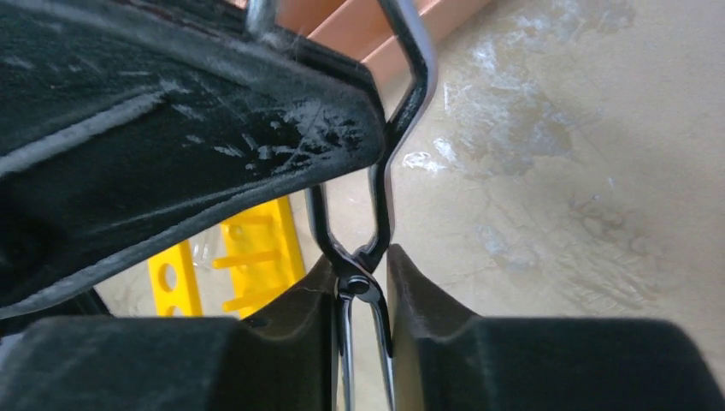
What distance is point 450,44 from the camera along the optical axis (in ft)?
0.896

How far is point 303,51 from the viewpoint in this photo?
6.3 centimetres

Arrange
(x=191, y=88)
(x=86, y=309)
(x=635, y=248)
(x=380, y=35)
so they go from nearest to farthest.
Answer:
1. (x=191, y=88)
2. (x=635, y=248)
3. (x=380, y=35)
4. (x=86, y=309)

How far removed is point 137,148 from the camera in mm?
62

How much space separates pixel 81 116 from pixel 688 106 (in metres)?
0.282

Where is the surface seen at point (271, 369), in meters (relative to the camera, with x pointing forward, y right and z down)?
(0.044, -0.012, 0.019)

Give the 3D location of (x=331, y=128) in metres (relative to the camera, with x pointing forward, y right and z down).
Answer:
(0.063, -0.007, -0.014)

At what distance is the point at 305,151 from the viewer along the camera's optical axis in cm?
6.5

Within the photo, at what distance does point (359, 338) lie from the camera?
30.8cm

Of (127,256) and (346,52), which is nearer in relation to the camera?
(127,256)

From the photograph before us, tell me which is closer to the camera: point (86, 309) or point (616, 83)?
point (616, 83)

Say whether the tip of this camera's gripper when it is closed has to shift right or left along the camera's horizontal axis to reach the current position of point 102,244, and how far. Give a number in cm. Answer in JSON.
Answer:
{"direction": "left", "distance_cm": 5.1}

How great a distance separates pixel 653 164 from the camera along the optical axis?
0.220 m

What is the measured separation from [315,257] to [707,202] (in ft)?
0.890

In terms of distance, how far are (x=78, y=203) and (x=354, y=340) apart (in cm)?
26.8

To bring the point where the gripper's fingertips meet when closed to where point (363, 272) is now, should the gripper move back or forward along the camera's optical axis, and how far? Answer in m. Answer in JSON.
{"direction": "back", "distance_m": 0.034}

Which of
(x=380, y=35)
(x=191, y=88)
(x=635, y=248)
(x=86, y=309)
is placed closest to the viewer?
(x=191, y=88)

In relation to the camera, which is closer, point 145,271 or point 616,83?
point 616,83

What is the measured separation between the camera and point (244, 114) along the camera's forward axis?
60 mm

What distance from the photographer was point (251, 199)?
70 mm

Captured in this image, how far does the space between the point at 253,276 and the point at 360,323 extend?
0.360ft

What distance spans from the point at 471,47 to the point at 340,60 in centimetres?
23.4

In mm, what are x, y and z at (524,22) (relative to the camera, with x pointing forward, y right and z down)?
(251, 106, -129)

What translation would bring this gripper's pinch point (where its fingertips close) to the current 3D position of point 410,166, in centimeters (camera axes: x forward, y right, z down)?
(13.8, 3.4, -5.0)

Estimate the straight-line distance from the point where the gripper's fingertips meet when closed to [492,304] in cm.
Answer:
15.1

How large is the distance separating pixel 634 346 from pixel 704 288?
24.7cm

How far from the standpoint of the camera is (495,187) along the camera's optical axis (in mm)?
260
